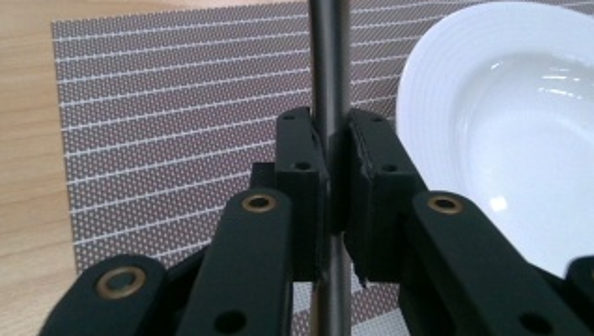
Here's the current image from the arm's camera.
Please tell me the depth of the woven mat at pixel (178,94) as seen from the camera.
From the viewpoint of this photo, the woven mat at pixel (178,94) is 7.5 inches away.
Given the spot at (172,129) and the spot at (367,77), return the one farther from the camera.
Depth comparison of the spot at (172,129) and the spot at (367,77): the farther is the spot at (367,77).
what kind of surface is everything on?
light wooden table
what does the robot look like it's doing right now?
It seems to be holding a piece of metal cutlery or a similar rod at a place setting.
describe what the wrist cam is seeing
A black two-fingered gripper is closed around a smooth metal rod or handle, with a striped woven placemat and a white dish on a wooden table behind it.
